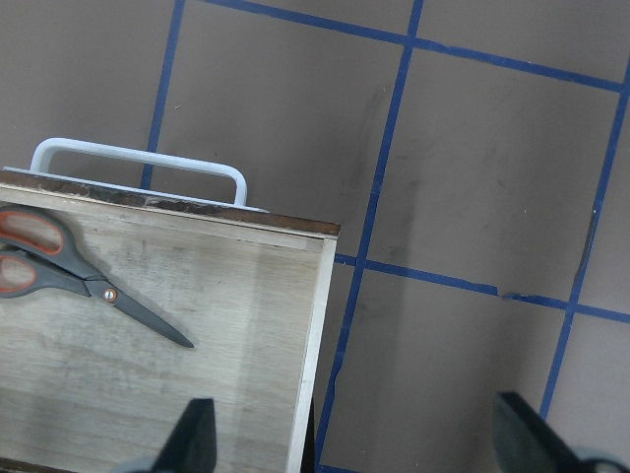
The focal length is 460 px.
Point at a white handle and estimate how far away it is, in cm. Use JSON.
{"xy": [49, 147], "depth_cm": 34.9}
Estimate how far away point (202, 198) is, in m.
0.488
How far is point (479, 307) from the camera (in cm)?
49.8
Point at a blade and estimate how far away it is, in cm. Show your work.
Pixel: (123, 303)
Opposite edges: (88, 281), (189, 340)
Apparent span = √((189 - 88)² + (340 - 281)²) = 117 px
True span ≈ 9.5 cm
Distance = focal length × true span / apparent span = 460 × 9.5 / 117 = 37.4 cm
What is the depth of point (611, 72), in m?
0.478
